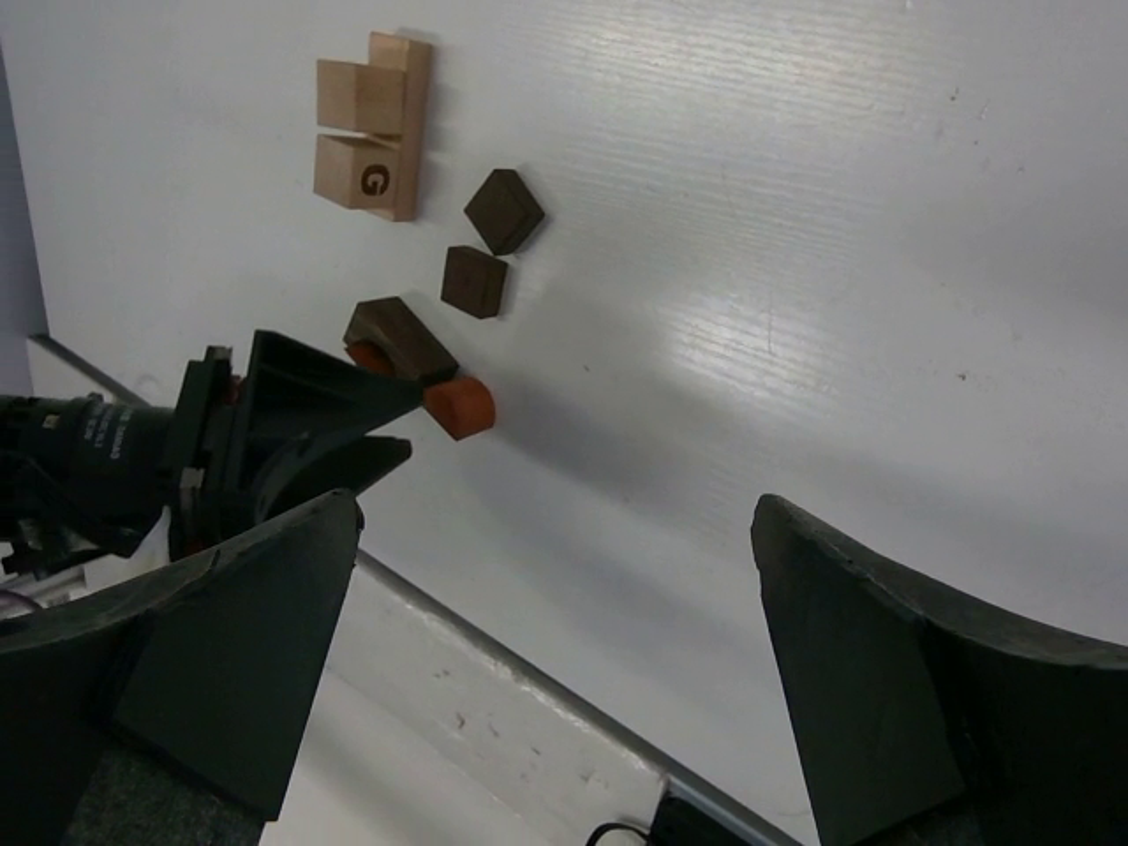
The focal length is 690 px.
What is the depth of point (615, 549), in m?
0.363
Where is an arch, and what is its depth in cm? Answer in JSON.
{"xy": [402, 335], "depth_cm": 38.1}
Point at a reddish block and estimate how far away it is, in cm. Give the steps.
Location: (459, 406)
Opposite edges: (433, 417), (491, 396)
Size in pixels = sqrt((491 - 433)^2 + (417 - 396)^2) = 62 px
Physical size: about 3.3 cm
Depth = focal length * physical size / size in pixels = 690 * 3.3 / 62 = 36.7 cm
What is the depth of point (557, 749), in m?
0.425
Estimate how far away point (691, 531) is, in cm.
33.3
